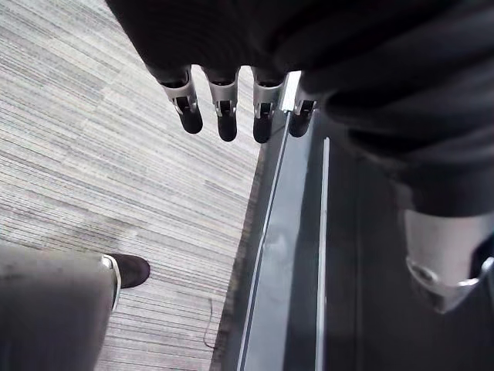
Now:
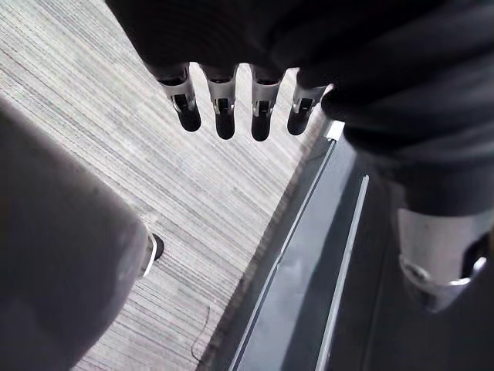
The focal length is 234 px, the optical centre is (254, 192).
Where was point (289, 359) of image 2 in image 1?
[291, 322]
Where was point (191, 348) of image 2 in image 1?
[204, 340]
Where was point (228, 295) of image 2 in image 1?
[225, 283]
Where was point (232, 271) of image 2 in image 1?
[224, 260]
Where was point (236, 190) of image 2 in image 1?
[208, 183]
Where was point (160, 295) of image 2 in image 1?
[161, 302]
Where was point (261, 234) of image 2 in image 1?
[243, 218]
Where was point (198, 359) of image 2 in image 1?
[212, 346]
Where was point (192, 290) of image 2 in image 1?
[190, 288]
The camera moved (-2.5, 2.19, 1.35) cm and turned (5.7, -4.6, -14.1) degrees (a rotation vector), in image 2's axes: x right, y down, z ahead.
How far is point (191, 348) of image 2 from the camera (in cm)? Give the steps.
Match in image 1: (204, 340)
Lens distortion: small
Without the rotation = (204, 340) rotated by (-5.7, 4.6, 14.1) degrees = (182, 355)
Parallax in x = 182 - 191 = -9 px, too small to triangulate
Depth by eye ≈ 49.9 cm
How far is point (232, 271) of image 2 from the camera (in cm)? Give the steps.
Match in image 1: (224, 260)
Lens distortion: small
Without the rotation = (224, 260) rotated by (-5.7, 4.6, 14.1) degrees = (223, 278)
Parallax in x = 223 - 232 = -9 px, too small to triangulate
Depth by eye ≈ 58.4 cm
